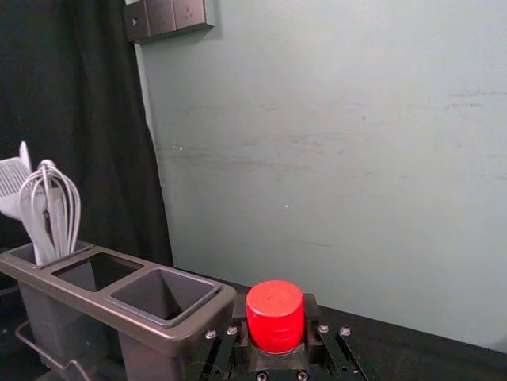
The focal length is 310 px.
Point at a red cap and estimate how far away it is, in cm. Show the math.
Position in the image: (275, 309)
Endpoints: (275, 280), (275, 353)
Size in pixels = 353 − 280 = 73 px
Actual size ≈ 3.0 cm
Depth = focal length × actual size ÷ size in pixels = 310 × 3.0 ÷ 73 = 12.7 cm
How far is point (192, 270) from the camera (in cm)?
101.0
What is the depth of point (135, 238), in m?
0.961
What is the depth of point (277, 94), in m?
0.713
